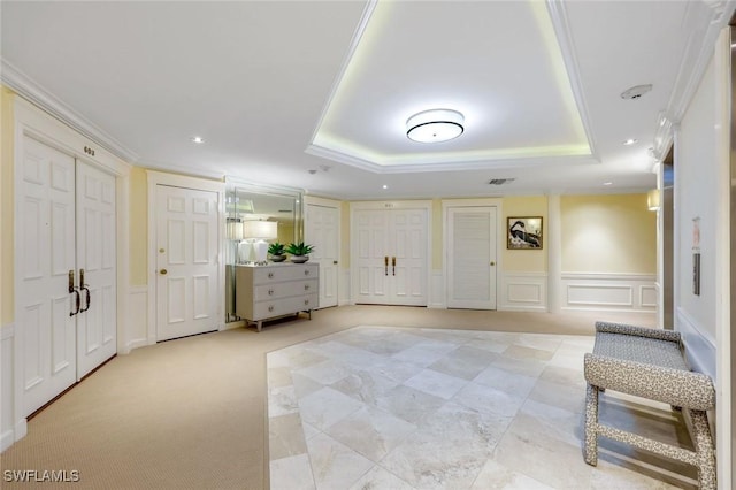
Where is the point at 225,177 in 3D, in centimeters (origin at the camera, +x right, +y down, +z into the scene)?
(-205, -97, 445)

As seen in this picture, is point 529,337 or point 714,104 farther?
point 529,337

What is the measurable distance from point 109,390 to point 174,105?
2433 mm

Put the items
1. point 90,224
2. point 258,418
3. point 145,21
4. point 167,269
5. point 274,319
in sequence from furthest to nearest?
point 274,319 → point 167,269 → point 90,224 → point 258,418 → point 145,21

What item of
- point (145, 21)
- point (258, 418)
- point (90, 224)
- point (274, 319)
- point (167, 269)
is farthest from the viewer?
point (274, 319)

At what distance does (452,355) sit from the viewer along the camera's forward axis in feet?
11.2

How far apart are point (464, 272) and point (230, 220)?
4359 mm

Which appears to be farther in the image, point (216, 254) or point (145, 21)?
point (216, 254)

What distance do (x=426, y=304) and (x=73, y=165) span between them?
18.2ft

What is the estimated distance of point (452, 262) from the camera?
6.19 meters

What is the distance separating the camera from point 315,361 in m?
3.23

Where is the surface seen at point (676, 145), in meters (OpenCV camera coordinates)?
(2.36, -0.76, 2.36)

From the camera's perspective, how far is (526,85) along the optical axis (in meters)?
2.32

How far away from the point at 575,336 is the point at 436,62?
402 cm

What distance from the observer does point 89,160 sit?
111 inches

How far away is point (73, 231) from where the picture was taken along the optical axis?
104 inches

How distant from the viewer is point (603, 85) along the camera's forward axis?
2.03 meters

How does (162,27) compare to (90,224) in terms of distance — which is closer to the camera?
(162,27)

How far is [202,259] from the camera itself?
430 cm

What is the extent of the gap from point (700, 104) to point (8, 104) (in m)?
4.24

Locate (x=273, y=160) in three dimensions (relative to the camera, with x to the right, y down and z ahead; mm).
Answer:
(-1142, -1017, 3711)

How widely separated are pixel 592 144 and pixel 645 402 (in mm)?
2390

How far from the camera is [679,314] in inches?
91.7
